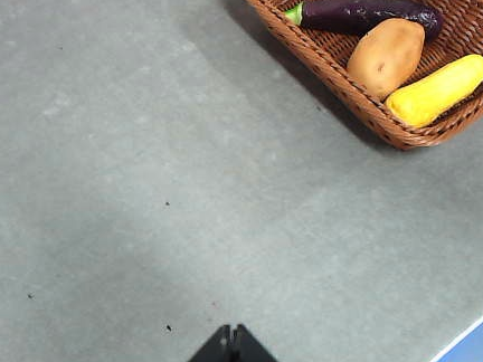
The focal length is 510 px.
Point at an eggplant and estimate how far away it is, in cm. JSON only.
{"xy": [363, 12], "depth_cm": 53.4}
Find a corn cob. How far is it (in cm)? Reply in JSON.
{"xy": [439, 87], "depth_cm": 47.0}
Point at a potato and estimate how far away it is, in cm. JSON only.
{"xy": [385, 57], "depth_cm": 48.0}
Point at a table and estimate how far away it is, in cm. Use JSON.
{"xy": [68, 193], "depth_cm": 48.1}
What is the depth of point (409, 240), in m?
0.46
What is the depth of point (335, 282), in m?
0.44
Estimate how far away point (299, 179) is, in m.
0.49
